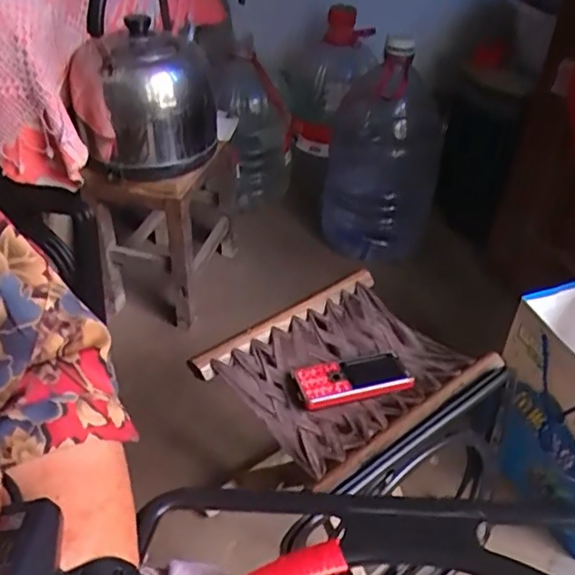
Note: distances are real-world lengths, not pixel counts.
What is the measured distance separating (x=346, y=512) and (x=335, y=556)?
0.035 meters

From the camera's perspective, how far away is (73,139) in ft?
2.904

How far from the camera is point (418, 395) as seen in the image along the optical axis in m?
0.647

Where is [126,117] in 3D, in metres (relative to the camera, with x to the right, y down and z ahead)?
(-0.250, -0.265, 0.932)

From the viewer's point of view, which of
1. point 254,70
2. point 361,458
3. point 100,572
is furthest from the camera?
point 254,70

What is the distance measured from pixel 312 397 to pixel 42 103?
0.576m

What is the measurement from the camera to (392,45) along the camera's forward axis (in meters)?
1.111

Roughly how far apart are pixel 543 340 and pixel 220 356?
0.432 meters

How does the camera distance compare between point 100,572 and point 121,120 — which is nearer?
point 100,572

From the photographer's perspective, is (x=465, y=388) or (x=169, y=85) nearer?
(x=465, y=388)

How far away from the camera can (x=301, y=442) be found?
611mm

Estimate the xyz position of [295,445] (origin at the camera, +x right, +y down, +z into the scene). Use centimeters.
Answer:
(0.8, 16.2, 61.4)

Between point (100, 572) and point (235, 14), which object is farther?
point (235, 14)

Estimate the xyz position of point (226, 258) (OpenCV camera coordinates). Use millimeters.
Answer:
(-152, -71, 1482)

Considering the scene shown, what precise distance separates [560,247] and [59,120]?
2.944 feet

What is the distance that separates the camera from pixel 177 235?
3.458 feet

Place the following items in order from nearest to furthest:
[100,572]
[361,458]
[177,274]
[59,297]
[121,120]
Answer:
1. [100,572]
2. [59,297]
3. [361,458]
4. [121,120]
5. [177,274]

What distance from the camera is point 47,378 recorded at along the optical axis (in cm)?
31.1

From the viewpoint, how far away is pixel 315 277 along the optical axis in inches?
57.63

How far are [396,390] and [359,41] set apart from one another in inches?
38.80

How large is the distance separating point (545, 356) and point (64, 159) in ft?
2.460

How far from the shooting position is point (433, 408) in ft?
2.034

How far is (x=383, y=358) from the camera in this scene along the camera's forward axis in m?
0.699
